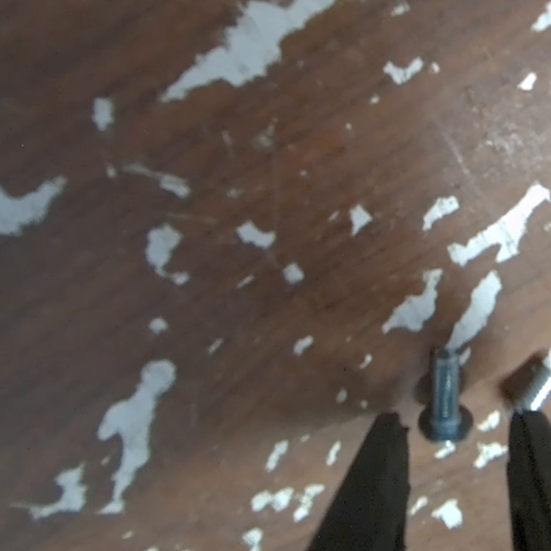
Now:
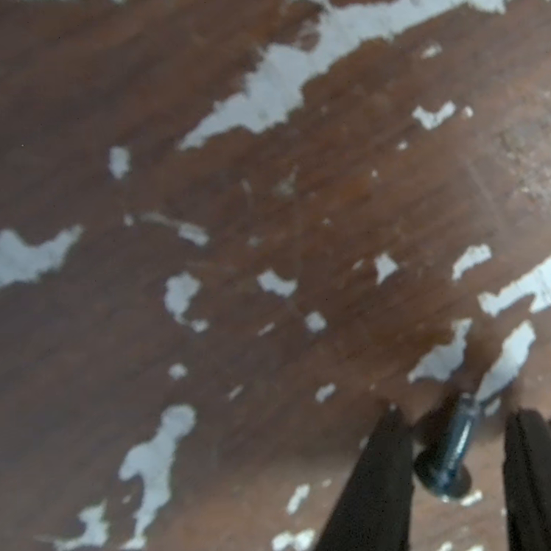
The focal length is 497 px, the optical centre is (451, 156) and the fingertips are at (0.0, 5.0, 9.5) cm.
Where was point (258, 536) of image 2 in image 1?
[238, 496]
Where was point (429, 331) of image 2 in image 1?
[402, 282]
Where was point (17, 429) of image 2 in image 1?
out of view
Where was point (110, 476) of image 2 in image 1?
[88, 437]
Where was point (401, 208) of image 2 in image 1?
[373, 161]
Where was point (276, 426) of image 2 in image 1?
[255, 380]
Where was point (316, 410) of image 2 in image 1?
[294, 363]
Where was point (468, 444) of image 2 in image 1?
[447, 395]
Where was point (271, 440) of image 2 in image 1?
[250, 395]
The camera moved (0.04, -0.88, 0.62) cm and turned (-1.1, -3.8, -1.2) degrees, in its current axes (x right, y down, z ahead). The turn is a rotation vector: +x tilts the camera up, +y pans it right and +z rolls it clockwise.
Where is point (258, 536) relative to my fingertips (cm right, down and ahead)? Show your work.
In image 1: (238, 496)
Lens distortion: small
Without the rotation = (238, 496) rotated by (1.1, 3.8, 1.2) degrees = (272, 470)
Shift in y = 470 - 536 = -66 px
Pixels from centre = 470 - 156 = 314 px
Depth = (focal length * move down - pixels from centre * move ahead) / shift = (497 * (-0.88) - 314 * 0.62) / (-66) = (-437.36 - 194.68) / (-66) = -632.04 / (-66) = 9.6 cm
Right of the camera ≈ -3.7 cm
Down from the camera ≈ 6.9 cm
From the fingertips = (right, down, depth) - fingertips = (-3.7, 6.9, 9.6) - (0.0, 5.0, 9.5) = (-3.7, 1.9, 0.1) cm
Between the fingers? maybe
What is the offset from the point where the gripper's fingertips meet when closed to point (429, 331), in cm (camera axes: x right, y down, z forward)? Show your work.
In image 1: (402, 282)
Lens distortion: small
Without the rotation = (402, 282) rotated by (1.1, 3.8, 1.2) degrees = (433, 271)
Shift in y = 271 - 331 = -60 px
Pixels from centre = 271 - 156 = 115 px
Depth = (focal length * move down - pixels from centre * move ahead) / shift = (497 * (-0.88) - 115 * 0.62) / (-60) = (-437.36 - 71.3) / (-60) = -508.66 / (-60) = 8.5 cm
Right of the camera ≈ -0.4 cm
Down from the camera ≈ 2.8 cm
From the fingertips = (right, down, depth) - fingertips = (-0.4, 2.8, 8.5) - (0.0, 5.0, 9.5) = (-0.4, -2.2, -1.0) cm
Between the fingers? no
